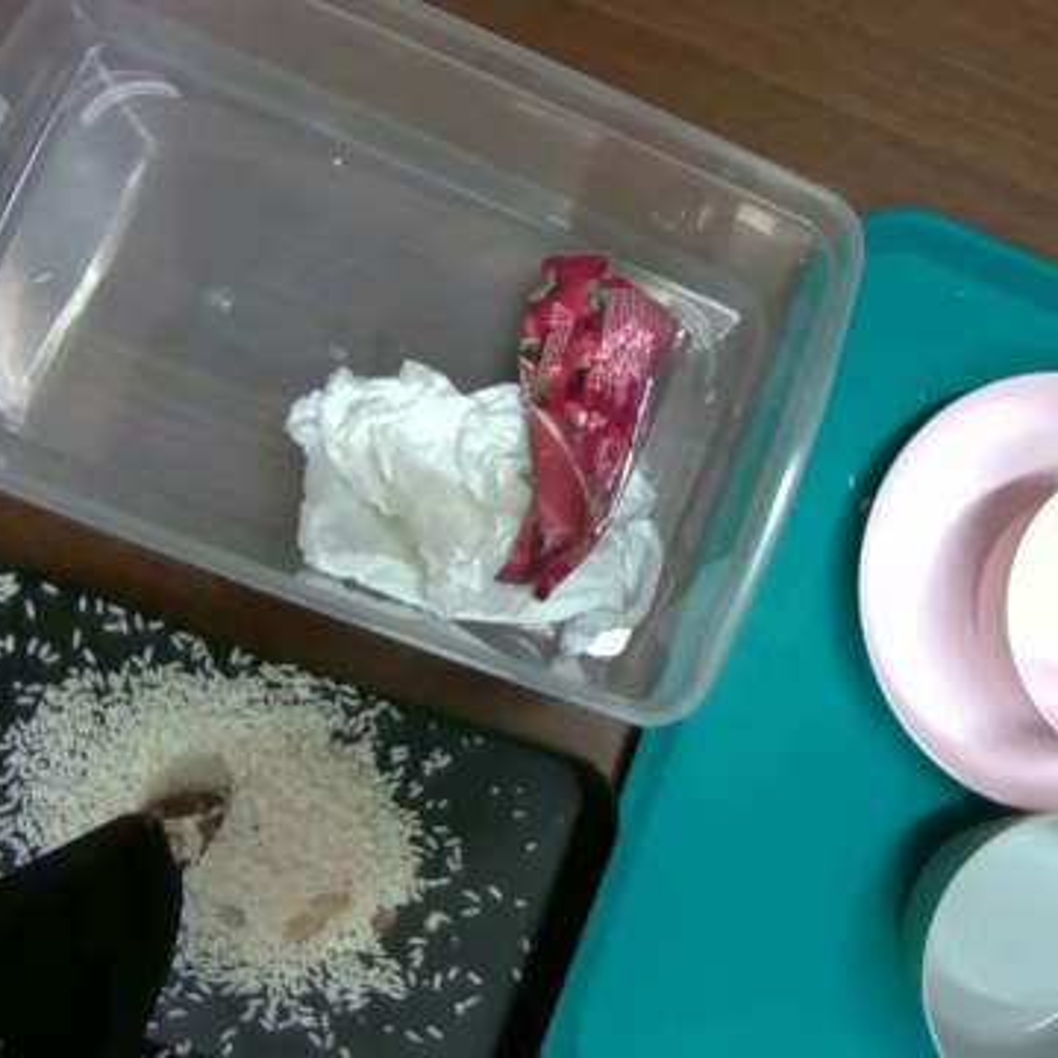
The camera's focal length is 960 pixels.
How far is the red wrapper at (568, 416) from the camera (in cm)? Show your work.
Real size ≈ 12.1 cm
Opposite edges: (513, 579), (617, 276)
Size in the image = sqrt((617 - 513)^2 + (579 - 276)^2) = 320 px
Depth = focal length * real size / size in the image = 960 * 12.1 / 320 = 36.3 cm
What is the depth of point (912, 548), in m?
0.407
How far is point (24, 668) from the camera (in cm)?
36.0
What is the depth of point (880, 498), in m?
0.397
